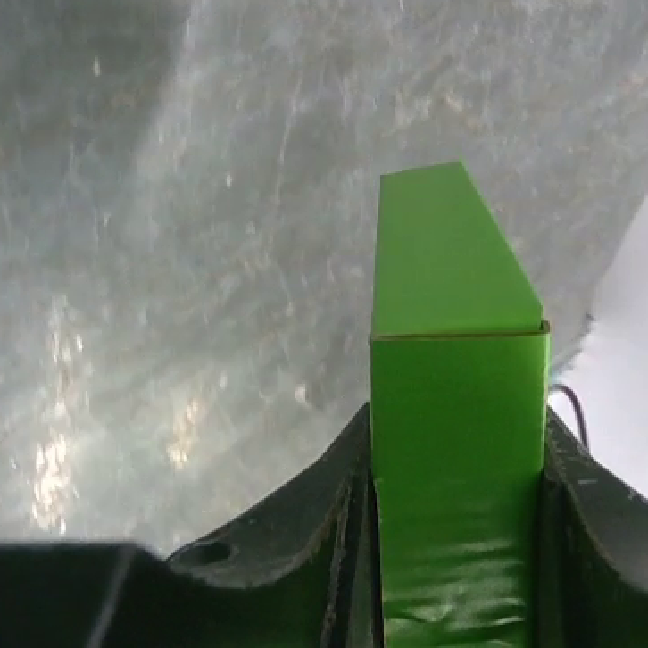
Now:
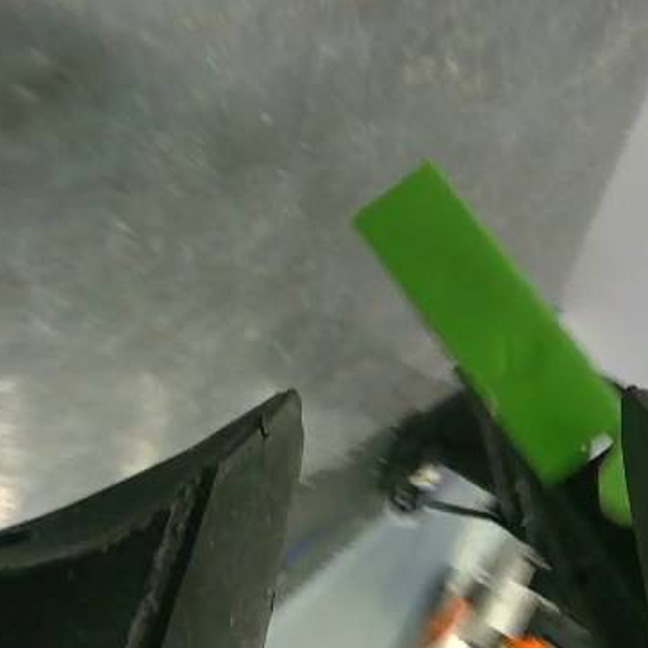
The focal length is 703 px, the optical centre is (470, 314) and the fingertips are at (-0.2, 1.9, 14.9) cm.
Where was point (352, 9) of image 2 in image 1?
[329, 62]
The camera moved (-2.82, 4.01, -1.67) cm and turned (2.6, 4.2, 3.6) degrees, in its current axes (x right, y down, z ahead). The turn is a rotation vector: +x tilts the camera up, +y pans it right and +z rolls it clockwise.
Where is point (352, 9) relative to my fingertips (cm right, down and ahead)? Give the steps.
In image 1: (329, 62)
Lens distortion: small
With the camera's turn undone = (329, 62) rotated by (-2.6, -4.2, -3.6) degrees = (262, 104)
Disparity in y = 104 - 9 = 95 px
Pixels from centre = 104 - 314 = -210 px
Depth = (focal length * move down - pixels from centre * move ahead) / disparity = (703 * 4.01 - (-210) * (-1.67)) / 95 = (2819.03 - 350.7) / 95 = 2468.33 / 95 = 26.0 cm
Right of the camera = (x - centre x) * depth / focal length = (352 - 470) * 26.0 / 703 = -4.4 cm
Down from the camera = (y - centre y) * depth / focal length = (9 - 314) * 26.0 / 703 = -11.3 cm
Offset = (right, down, depth) - fingertips = (-4.4, -11.3, 26.0) - (-0.2, 1.9, 14.9) = (-4.2, -13.2, 11.1) cm
If I closed now, would that point be between the fingertips? no
